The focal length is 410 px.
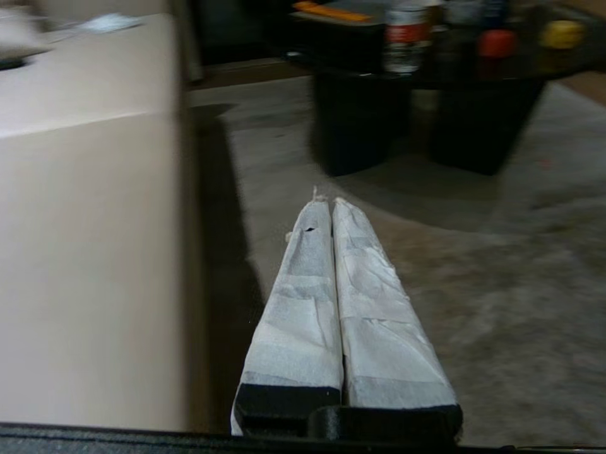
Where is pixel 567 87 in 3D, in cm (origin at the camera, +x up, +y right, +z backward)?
(62.9, 118.9, -187.6)

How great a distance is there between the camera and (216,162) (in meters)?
1.460

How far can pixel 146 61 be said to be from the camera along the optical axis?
1015 millimetres

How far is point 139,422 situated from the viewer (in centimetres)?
32.5

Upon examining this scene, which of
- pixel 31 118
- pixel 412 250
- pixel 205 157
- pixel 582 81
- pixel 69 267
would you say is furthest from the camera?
pixel 582 81

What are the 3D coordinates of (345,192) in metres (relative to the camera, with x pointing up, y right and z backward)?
(0.108, 0.130, -1.290)

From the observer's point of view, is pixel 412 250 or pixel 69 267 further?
pixel 412 250

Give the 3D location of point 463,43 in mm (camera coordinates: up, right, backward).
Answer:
(455, 395, -1029)

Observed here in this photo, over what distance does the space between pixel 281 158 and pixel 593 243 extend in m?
0.971

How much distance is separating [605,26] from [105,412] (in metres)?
1.357

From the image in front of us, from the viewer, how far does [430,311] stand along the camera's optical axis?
0.934 m

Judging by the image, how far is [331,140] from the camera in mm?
1257

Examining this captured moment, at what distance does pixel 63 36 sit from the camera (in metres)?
1.199

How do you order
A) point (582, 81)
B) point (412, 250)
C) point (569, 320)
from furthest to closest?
point (582, 81) → point (412, 250) → point (569, 320)

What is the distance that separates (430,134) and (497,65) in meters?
0.469

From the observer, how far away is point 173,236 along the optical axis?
1.678 ft

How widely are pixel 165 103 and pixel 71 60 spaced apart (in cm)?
40.5

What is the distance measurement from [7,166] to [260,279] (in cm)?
58.1

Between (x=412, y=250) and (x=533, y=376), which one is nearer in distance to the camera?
(x=533, y=376)

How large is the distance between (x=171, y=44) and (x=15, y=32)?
1.329ft

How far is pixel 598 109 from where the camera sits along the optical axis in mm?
1712

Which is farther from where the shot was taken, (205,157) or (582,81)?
(582,81)

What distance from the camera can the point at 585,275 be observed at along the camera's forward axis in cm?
100.7
